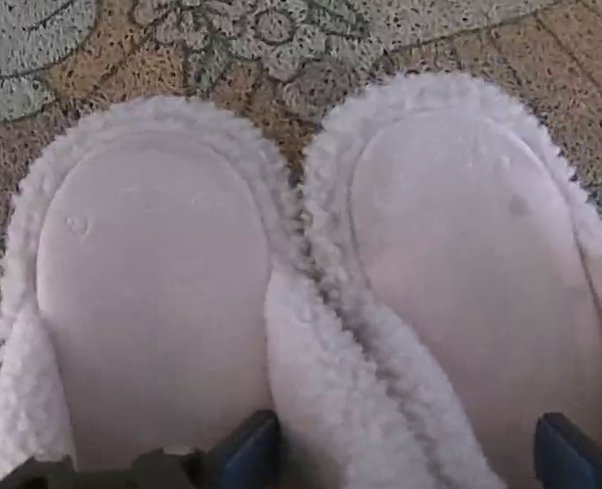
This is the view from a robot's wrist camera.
<question>Which would the camera see as farther away: the spot at pixel <505, 295> or the spot at pixel <247, 64>?</question>
<answer>The spot at pixel <247, 64>.</answer>
<question>Looking at this photo, is the spot at pixel <201, 156> farther from the camera than the spot at pixel <332, 401>?</question>
<answer>Yes.</answer>
<question>the depth at the spot at pixel <396, 46>?</question>
<answer>About 231 millimeters.</answer>
<question>How far is the spot at pixel <275, 372> from where the picture was taken?</question>
<answer>About 145 millimeters.</answer>
<question>Is the spot at pixel <259, 292> in excess of 360 millimeters from the lens?</question>
<answer>No.</answer>
